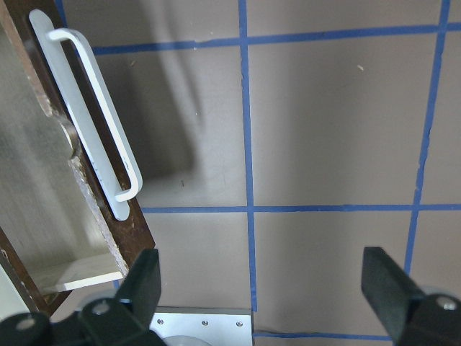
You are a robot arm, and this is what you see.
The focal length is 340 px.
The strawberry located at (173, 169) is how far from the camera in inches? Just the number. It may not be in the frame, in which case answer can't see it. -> can't see it
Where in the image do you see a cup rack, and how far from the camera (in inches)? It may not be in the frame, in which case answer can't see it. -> can't see it
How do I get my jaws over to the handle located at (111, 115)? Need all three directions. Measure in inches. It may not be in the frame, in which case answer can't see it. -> left: 5.2; up: 2.3; forward: 6.5
